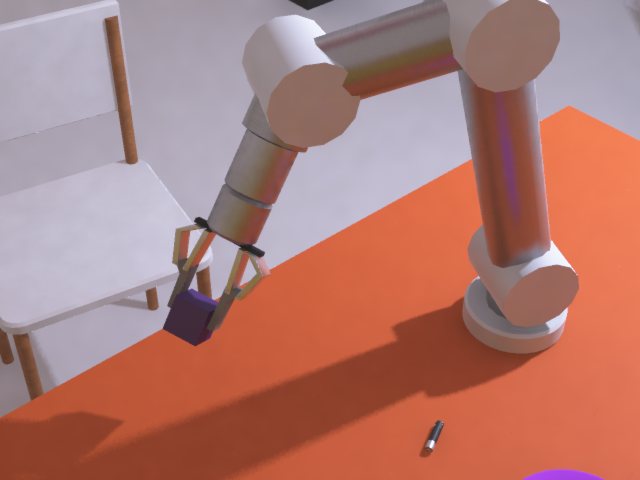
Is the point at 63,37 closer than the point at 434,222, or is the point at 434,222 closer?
the point at 434,222

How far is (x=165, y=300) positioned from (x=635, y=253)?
1.404m

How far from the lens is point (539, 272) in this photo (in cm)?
120.3

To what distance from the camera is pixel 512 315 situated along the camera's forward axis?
1.239m

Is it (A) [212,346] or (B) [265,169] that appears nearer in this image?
(B) [265,169]

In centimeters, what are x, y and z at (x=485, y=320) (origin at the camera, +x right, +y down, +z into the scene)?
(21.9, 10.6, 128.1)

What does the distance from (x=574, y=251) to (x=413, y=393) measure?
1.255 ft

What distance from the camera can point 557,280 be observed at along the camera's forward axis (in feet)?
4.009

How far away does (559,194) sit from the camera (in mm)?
1554

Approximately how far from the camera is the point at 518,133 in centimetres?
107.4

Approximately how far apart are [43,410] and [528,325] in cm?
62.6

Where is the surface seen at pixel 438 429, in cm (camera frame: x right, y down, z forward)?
(14.3, 22.9, 117.2)

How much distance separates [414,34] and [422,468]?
501 mm

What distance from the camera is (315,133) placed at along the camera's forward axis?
1.068 m

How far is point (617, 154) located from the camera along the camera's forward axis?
1642mm

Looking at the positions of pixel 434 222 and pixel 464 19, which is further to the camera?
pixel 434 222

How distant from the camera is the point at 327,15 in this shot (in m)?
3.788

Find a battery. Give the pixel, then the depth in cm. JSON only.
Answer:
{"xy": [434, 436], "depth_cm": 116.3}
